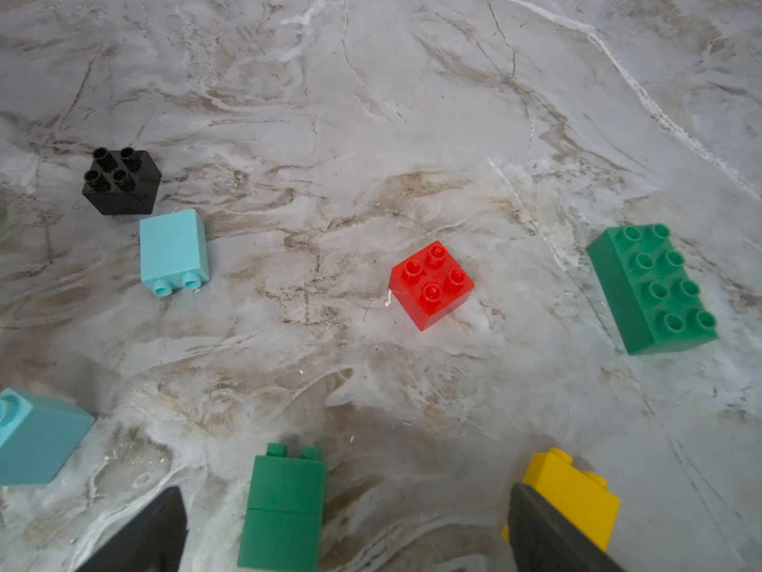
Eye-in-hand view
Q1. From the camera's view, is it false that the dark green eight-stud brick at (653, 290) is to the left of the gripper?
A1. Yes.

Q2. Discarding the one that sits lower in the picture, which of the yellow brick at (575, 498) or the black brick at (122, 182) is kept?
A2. The black brick.

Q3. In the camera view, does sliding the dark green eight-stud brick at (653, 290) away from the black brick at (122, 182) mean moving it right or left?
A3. Right.

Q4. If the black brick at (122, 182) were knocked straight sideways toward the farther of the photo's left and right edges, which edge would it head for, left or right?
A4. Right.

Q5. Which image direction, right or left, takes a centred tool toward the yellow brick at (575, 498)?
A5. Right.

